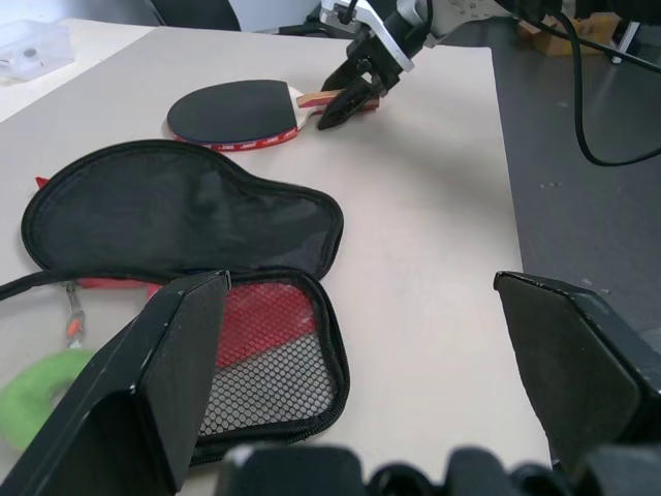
Input: Find the depth of pixel (54, 389). Answer in cm.
Output: 22.0 cm.
Input: Which is the more distant of pixel (5, 316) and pixel (9, 260)?
Output: Pixel (9, 260).
Input: which one closer to camera, pixel (352, 165) or pixel (318, 217)?
Output: Pixel (318, 217).
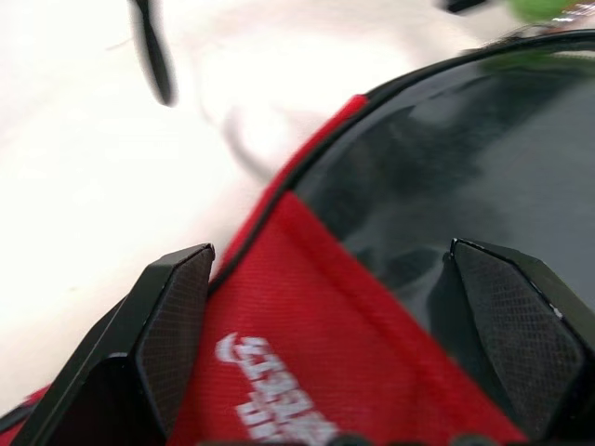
Input: Find the depth of pixel (311, 155). Answer in cm.
Output: 11.9 cm.
